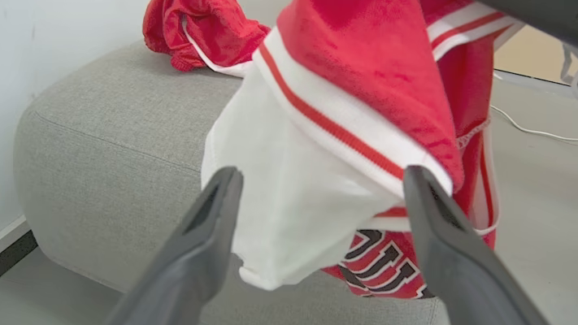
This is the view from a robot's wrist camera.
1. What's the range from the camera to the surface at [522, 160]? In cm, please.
It's roughly 105.3 centimetres from the lens.
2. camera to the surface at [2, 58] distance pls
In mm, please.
Around 558 millimetres.
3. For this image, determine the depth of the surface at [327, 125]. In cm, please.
Around 11.8 centimetres.
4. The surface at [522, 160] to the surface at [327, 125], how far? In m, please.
They're about 1.129 metres apart.
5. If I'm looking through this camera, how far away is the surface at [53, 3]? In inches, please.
The depth is 23.6 inches.
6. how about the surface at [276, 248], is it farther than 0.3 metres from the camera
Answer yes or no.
No.
